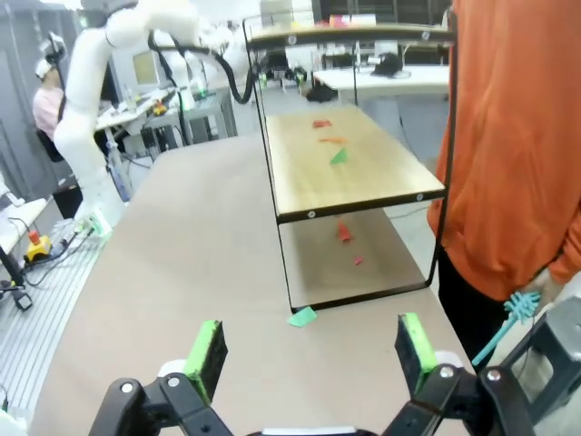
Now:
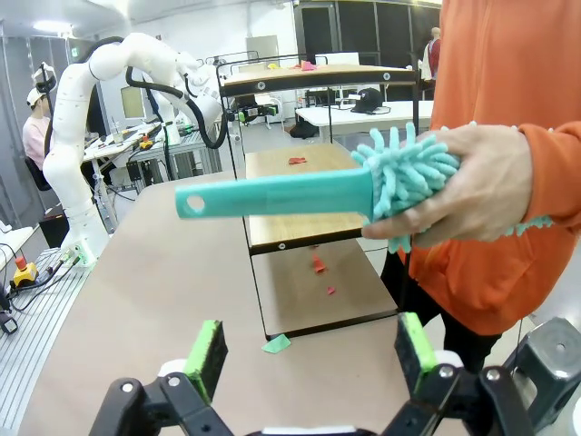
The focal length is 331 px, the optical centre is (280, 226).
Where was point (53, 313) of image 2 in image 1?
[68, 286]
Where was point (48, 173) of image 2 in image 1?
[60, 144]
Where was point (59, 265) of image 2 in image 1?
[73, 237]
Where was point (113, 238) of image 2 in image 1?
[129, 207]
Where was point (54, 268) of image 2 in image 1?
[68, 240]
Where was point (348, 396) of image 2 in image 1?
[377, 374]
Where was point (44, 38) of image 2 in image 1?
[51, 11]
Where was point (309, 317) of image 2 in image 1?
[335, 289]
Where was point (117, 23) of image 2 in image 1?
out of view
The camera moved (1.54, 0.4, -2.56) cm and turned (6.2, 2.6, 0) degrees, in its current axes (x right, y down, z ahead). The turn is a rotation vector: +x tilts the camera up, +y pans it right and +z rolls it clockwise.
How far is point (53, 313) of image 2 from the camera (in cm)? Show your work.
Match in image 1: (68, 286)
Lens distortion: too large to triangulate
Estimated depth ≈ 78.8 cm
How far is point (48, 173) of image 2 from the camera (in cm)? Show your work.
Match in image 1: (60, 144)
Lens distortion: too large to triangulate
Estimated depth ≈ 78.3 cm
